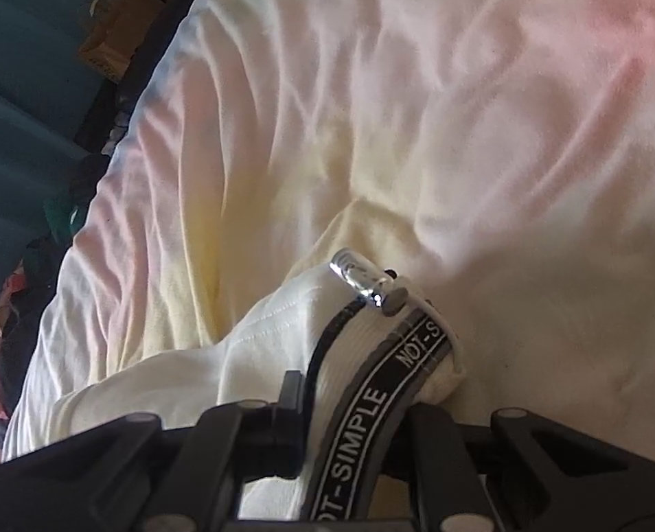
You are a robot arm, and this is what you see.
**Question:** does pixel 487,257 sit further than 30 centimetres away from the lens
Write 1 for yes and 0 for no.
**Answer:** 0

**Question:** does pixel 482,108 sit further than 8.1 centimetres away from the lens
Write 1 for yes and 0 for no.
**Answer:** 1

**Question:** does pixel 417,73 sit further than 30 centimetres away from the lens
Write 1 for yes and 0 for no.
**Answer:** 0

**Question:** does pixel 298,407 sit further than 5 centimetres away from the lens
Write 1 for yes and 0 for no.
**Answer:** 1

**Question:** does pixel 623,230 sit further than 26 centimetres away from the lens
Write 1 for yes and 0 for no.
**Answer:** 0

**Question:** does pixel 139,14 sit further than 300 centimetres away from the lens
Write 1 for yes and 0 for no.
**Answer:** 0

